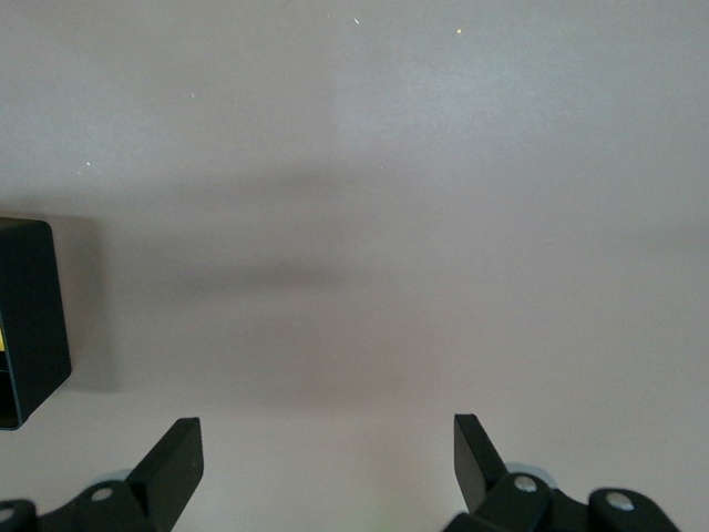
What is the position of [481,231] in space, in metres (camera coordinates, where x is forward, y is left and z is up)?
(0.511, -0.148, 0.044)

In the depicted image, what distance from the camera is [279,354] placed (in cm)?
57.5

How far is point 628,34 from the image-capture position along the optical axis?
0.443 meters

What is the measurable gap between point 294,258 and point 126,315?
0.244 meters

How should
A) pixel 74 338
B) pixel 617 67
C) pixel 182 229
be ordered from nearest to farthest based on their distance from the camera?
pixel 617 67 < pixel 182 229 < pixel 74 338

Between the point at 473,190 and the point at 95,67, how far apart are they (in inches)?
17.78

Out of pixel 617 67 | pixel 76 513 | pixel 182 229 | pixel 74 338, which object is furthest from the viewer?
pixel 74 338

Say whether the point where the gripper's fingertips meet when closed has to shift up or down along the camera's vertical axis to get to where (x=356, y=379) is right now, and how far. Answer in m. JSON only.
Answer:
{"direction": "down", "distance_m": 0.091}

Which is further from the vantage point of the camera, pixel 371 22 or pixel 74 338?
pixel 74 338

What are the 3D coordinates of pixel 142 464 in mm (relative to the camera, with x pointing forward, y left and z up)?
(117, 59, -55)

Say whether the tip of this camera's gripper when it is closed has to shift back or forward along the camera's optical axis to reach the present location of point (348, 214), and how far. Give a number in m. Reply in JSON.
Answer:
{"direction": "forward", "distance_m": 0.350}

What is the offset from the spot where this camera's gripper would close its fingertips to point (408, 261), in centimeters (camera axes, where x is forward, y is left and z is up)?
(36.3, -7.3, 6.8)

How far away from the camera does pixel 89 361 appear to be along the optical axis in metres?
0.595

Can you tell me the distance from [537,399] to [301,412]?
0.323 m

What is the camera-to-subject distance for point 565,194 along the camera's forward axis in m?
0.493

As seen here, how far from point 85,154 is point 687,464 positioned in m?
0.888

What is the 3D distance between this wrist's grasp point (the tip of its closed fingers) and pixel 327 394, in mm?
441

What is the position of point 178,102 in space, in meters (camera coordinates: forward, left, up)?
(0.486, 0.203, 0.188)

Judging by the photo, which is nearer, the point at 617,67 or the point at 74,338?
the point at 617,67

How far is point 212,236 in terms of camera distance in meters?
0.531

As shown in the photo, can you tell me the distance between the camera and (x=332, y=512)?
65.0cm

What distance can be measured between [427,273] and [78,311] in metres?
0.467

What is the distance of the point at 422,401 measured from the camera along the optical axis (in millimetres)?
584

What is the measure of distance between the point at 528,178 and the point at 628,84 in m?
0.138

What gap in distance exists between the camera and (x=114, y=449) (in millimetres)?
638

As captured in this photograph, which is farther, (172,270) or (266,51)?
(172,270)

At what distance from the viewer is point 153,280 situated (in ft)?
1.815
